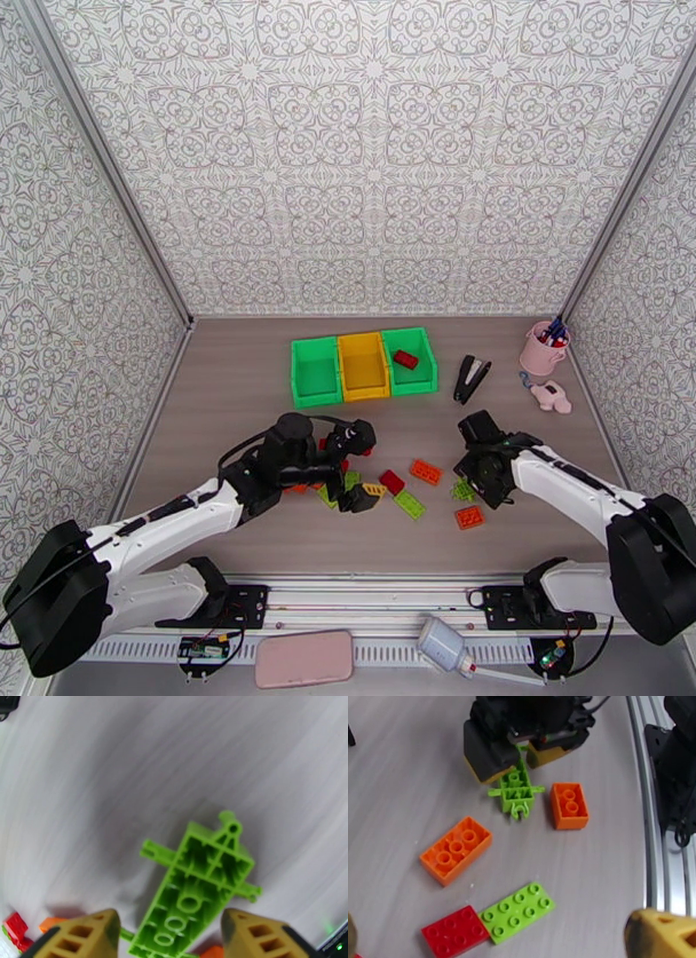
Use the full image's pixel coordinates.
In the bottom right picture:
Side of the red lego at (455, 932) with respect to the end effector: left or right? I'm going with left.
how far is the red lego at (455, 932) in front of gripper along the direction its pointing That'd be 8.9 cm.
